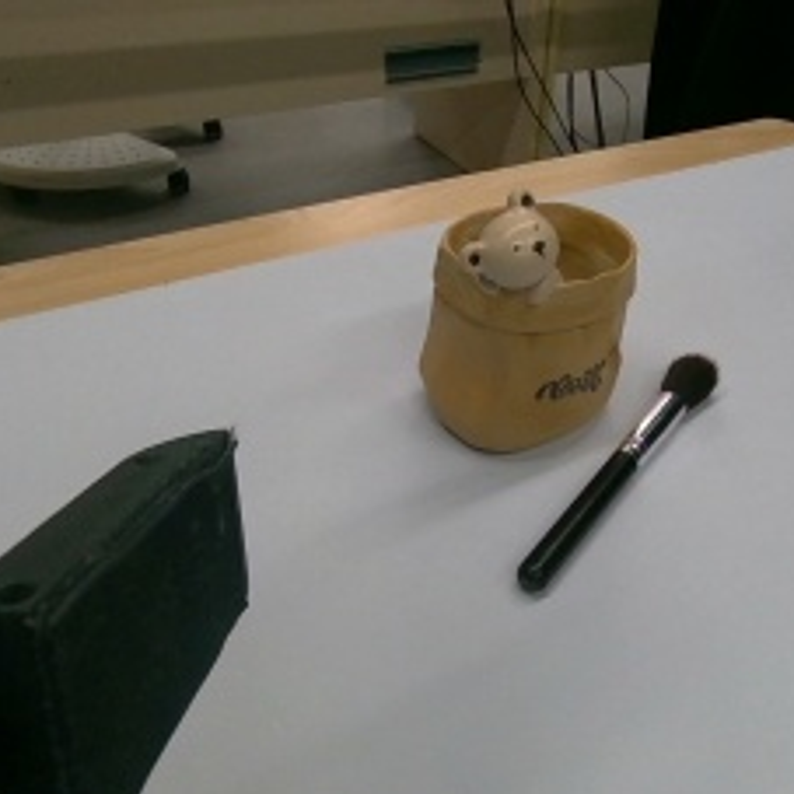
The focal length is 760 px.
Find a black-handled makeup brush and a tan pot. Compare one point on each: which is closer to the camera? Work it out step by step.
Black-handled makeup brush: at (690, 383), depth ≈ 33.4 cm
Tan pot: at (519, 358), depth ≈ 28.1 cm
Compare the depths: 28.1 < 33.4
Closer: tan pot
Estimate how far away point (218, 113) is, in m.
1.37
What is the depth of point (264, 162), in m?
1.97
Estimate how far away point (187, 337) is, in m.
0.36
